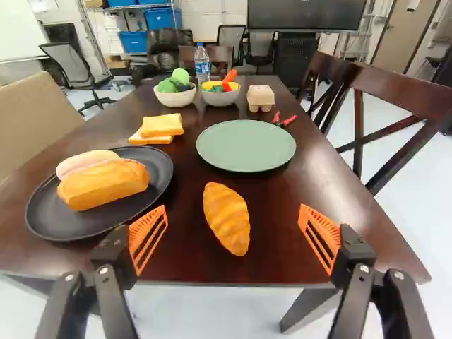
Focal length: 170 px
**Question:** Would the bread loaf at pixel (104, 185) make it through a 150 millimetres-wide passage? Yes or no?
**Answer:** yes

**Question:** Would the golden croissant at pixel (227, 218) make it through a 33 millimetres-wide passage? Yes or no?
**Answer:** no

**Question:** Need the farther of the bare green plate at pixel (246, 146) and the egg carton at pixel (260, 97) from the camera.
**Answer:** the egg carton

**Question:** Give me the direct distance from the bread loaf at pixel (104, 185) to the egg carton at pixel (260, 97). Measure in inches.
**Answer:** 21.4 inches

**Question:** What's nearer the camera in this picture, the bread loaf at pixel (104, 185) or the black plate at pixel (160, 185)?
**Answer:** the bread loaf

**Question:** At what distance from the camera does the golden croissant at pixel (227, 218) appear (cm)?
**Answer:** 24.0 centimetres

